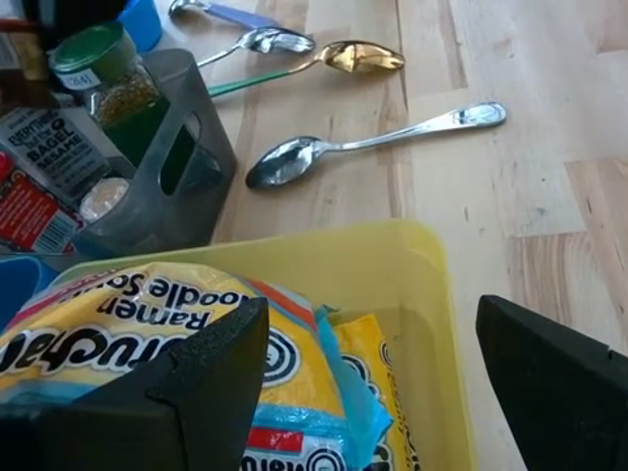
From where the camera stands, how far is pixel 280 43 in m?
0.370

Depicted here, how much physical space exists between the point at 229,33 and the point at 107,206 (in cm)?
27.3

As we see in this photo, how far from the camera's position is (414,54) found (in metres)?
0.334

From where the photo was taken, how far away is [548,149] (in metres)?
0.249

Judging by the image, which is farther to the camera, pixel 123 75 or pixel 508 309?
pixel 123 75

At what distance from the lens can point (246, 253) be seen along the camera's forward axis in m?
0.189

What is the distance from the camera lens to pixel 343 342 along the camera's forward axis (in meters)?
0.192

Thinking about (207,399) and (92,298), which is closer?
(207,399)

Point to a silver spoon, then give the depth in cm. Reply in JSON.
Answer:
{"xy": [365, 141], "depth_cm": 28.9}

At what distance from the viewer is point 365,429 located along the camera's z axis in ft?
0.377

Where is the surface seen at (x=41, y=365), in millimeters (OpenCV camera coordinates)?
(-78, 37, 124)

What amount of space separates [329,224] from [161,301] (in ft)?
0.452

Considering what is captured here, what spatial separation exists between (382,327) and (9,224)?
0.223m

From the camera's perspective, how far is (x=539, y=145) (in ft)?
0.830

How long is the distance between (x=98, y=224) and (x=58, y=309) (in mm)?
92

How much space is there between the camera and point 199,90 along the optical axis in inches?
10.56

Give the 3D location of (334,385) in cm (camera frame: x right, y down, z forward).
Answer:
(0.6, 4.6, 13.0)

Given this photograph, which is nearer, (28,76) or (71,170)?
(28,76)

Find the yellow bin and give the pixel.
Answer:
(431, 301)

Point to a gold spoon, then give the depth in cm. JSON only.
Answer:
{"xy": [359, 58], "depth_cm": 32.9}
